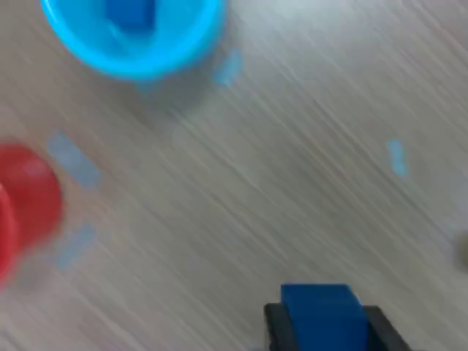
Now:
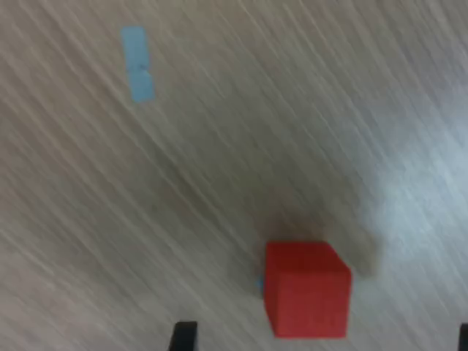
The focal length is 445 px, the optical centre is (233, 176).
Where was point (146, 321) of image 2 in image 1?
[408, 294]
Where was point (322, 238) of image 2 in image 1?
out of view
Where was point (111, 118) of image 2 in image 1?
[385, 185]
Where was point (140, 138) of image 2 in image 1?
[400, 194]
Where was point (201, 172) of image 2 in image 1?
[435, 208]
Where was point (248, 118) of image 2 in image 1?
[459, 177]
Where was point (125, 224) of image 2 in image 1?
[394, 239]
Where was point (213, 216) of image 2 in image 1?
[444, 232]
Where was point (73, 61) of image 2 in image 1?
[366, 160]
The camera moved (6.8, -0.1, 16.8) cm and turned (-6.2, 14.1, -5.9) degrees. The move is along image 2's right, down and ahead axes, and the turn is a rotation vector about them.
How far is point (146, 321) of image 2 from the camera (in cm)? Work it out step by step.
In image 1: (408, 294)
Lens distortion: small
Corrected for the turn = (408, 294) rotated by (6.2, -14.1, 5.9) degrees = (279, 249)
Parallax in x = 279 - 146 = 133 px
Pixels from centre = 279 - 233 = 46 px
Depth = (focal length × move right - pixels from centre × move ahead) / parallax = (445 × 6.8 - 46 × 16.8) / 133 = (3026 - 772.8) / 133 = 2253.2 / 133 = 16.9 cm
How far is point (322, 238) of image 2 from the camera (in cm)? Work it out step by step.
In image 1: out of view, so can't triangulate
Depth by eye ≈ 17.2 cm
